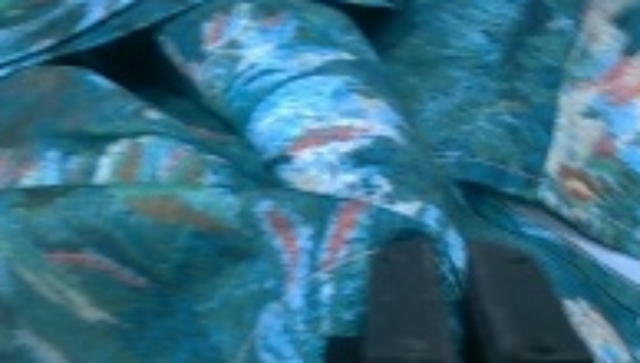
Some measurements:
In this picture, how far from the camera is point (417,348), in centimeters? 7.6
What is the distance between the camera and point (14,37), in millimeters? 212
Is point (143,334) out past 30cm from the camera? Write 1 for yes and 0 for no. 0
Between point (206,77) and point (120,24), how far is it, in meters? 0.034
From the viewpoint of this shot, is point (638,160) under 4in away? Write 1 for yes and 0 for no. 0
